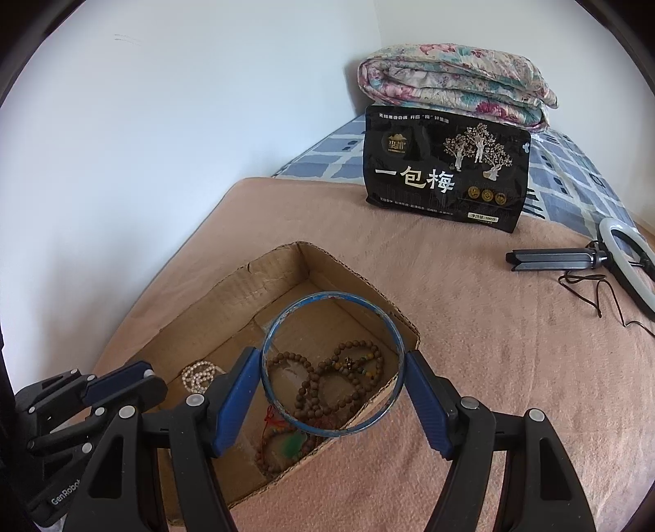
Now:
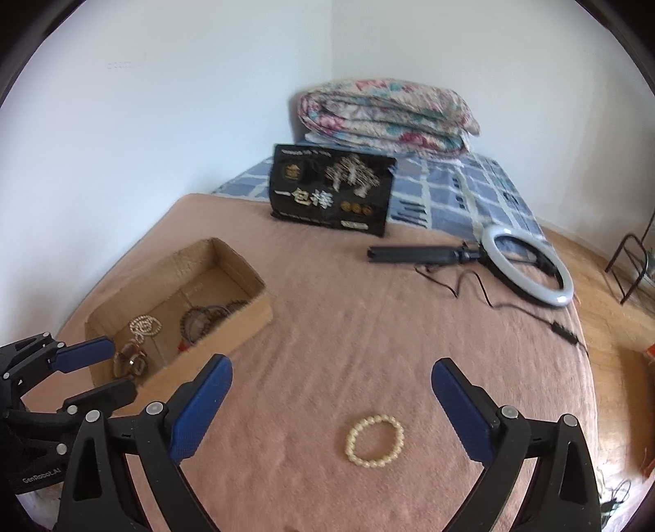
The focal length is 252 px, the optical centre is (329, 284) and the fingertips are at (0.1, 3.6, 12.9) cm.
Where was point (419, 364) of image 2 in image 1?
[577, 413]
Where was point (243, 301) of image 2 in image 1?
[361, 344]
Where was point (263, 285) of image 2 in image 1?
[414, 330]
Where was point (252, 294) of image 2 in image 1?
[384, 337]
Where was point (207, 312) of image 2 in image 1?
[306, 364]
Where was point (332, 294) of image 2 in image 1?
[480, 321]
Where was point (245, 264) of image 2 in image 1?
[369, 289]
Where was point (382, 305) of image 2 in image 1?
[538, 334]
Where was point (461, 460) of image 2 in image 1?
out of view
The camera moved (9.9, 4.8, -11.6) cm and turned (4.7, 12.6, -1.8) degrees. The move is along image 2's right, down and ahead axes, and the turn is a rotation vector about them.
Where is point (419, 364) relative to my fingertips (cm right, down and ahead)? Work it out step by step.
Same point in image 1: (577, 413)
Lens distortion: too large to triangulate
Depth ≈ 28.5 cm
Right of the camera ≈ 11.1 cm
Down from the camera ≈ 9.9 cm
From the fingertips = (right, down, depth) - fingertips = (11.1, 9.9, 28.5) - (0.1, 3.6, 12.9) = (11.0, 6.3, 15.6) cm
Would closing now pinch that exact spot? no
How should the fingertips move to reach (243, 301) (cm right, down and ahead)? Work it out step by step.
Same point in image 1: (361, 344)
Lens distortion: small
With the camera's turn undone = (361, 344) rotated by (-4.7, -12.6, 1.8) degrees = (303, 366)
Disparity in y = 366 - 301 = 65 px
Pixels from centre = 366 - 284 = 82 px
Depth = (focal length × move down - pixels from centre × move ahead) / disparity = (252 × 4.8 - 82 × (-11.6)) / 65 = (1209.6 - (-951.2)) / 65 = 2160.8 / 65 = 33.2 cm
Right of the camera ≈ -11.8 cm
Down from the camera ≈ 2.4 cm
From the fingertips = (right, down, depth) - fingertips = (-11.8, 2.4, 33.2) - (0.1, 3.6, 12.9) = (-11.9, -1.2, 20.3) cm
Would closing now pinch that exact spot? no
